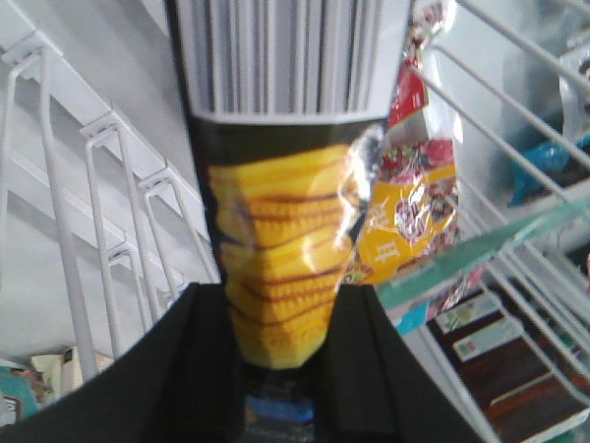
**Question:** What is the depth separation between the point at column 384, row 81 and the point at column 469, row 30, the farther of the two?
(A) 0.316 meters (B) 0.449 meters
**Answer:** B

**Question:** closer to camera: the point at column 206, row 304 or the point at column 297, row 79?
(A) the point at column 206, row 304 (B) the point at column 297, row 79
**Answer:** B

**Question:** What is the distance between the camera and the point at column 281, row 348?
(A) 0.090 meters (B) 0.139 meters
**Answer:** A

